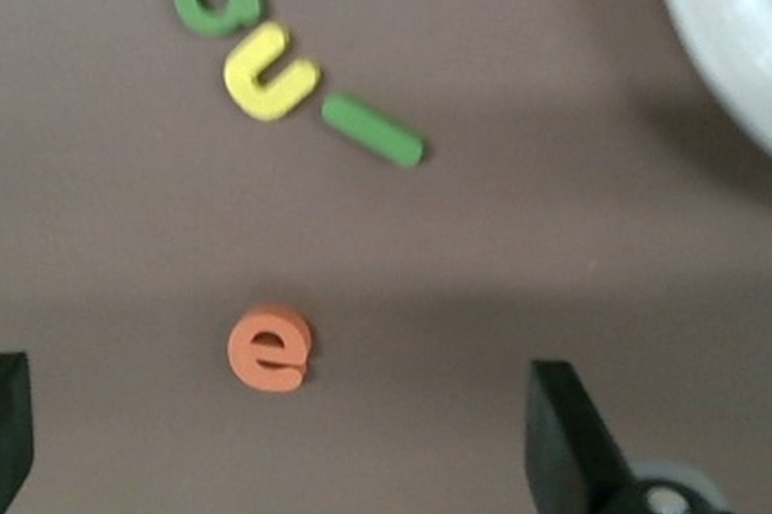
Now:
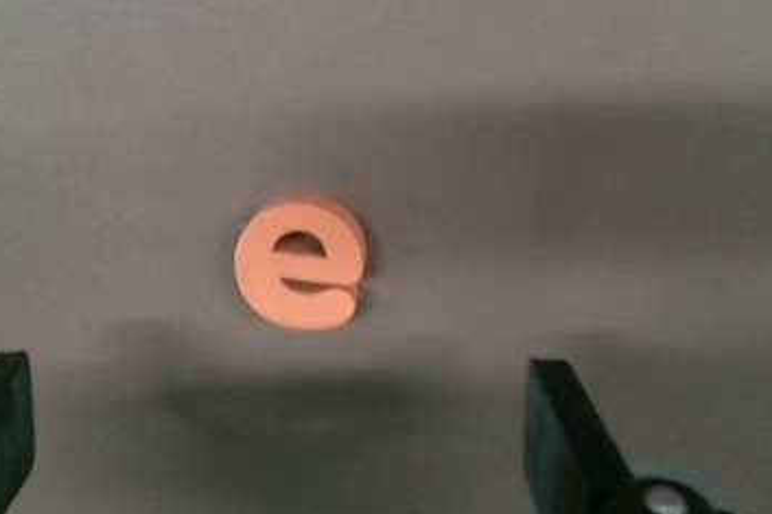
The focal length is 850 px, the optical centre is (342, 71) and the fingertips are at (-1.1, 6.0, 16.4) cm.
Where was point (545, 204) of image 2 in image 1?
[430, 323]
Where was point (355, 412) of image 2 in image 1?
[302, 443]
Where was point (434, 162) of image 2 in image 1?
[354, 292]
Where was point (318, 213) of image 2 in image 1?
[279, 321]
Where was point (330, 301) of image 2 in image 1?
[286, 374]
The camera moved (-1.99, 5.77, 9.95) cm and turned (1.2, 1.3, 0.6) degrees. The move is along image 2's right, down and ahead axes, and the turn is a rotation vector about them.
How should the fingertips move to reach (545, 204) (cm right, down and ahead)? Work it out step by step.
Same point in image 1: (430, 323)
Lens distortion: small
Corrected for the turn = (430, 323) rotated by (-1.2, -1.3, -0.6) degrees = (414, 341)
Shift in y = 341 - 204 = 137 px
Pixels from centre = 341 - 71 = 270 px
Depth = (focal length * move down - pixels from centre * move ahead) / shift = (850 * 5.77 - 270 * 9.95) / 137 = (4904.5 - 2686.5) / 137 = 2218 / 137 = 16.2 cm
Right of the camera = (x - centre x) * depth / focal length = (545 - 342) * 16.2 / 850 = 3.9 cm
Down from the camera = (y - centre y) * depth / focal length = (204 - 71) * 16.2 / 850 = 2.5 cm
Offset = (right, down, depth) - fingertips = (3.9, 2.5, 16.2) - (-1.1, 6.0, 16.4) = (5.0, -3.5, -0.2) cm
Between the fingers? no
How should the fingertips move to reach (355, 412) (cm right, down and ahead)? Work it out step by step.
Same point in image 1: (302, 443)
Lens distortion: small
Corrected for the turn = (302, 443) rotated by (-1.2, -1.3, -0.6) degrees = (286, 465)
Shift in x = 286 - 355 = -69 px
Pixels from centre = 286 - 342 = -56 px
Depth = (focal length * move right - pixels from centre * move ahead) / shift = (850 * (-1.99) - (-56) * 9.95) / (-69) = (-1691.5 - (-557.2)) / (-69) = -1134.3 / (-69) = 16.4 cm
Right of the camera = (x - centre x) * depth / focal length = (355 - 342) * 16.4 / 850 = 0.3 cm
Down from the camera = (y - centre y) * depth / focal length = (412 - 71) * 16.4 / 850 = 6.6 cm
Offset = (right, down, depth) - fingertips = (0.3, 6.6, 16.4) - (-1.1, 6.0, 16.4) = (1.4, 0.6, 0.0) cm
Between the fingers? yes
